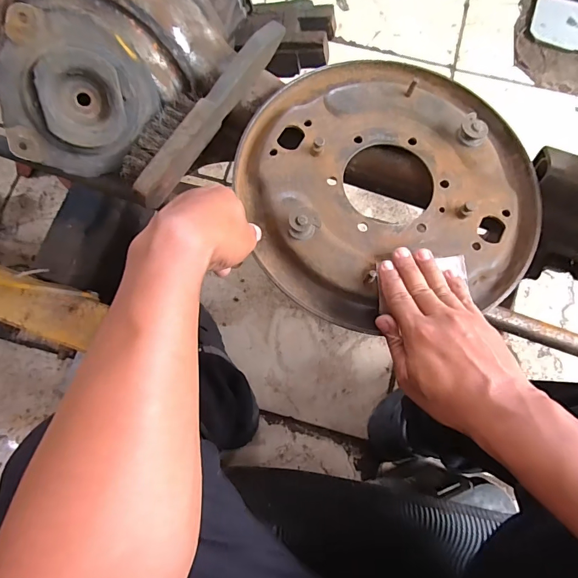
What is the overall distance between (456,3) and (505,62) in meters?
0.18

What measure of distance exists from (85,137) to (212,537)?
35.6 centimetres

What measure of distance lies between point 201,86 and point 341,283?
0.852 feet

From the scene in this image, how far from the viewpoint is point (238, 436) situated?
55.6cm

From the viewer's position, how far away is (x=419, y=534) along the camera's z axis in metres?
0.45

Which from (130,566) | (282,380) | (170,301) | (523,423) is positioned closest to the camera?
(130,566)

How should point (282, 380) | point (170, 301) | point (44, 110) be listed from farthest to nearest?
point (282, 380), point (44, 110), point (170, 301)

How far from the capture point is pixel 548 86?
33.62 inches

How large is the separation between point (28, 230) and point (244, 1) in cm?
56.0

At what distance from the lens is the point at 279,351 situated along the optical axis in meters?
0.71

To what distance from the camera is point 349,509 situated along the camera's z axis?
0.46 m

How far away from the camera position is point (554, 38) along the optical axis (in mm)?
872

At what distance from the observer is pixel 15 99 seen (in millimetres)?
350

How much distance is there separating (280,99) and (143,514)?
399 mm

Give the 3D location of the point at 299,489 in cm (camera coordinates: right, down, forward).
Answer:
(1.3, 23.6, 46.6)

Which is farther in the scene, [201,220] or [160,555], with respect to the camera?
[201,220]

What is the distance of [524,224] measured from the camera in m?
0.40

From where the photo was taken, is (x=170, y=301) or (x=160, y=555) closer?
(x=160, y=555)

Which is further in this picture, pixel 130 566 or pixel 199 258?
pixel 199 258

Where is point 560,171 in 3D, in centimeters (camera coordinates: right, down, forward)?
(27.4, -11.9, 39.9)

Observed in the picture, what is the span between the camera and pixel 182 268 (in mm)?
242

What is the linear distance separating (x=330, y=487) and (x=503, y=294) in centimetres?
29.3

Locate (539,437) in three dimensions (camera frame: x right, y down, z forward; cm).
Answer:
(15.7, 9.3, 24.8)
